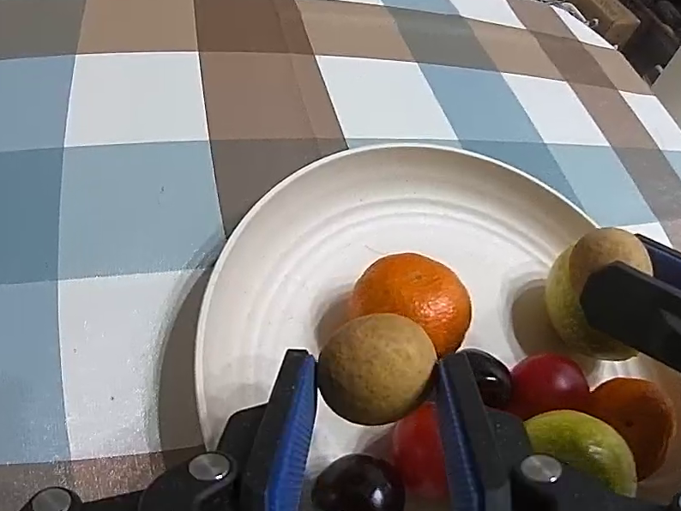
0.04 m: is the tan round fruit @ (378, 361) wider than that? No.
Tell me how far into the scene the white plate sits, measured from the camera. Around 0.234 m.
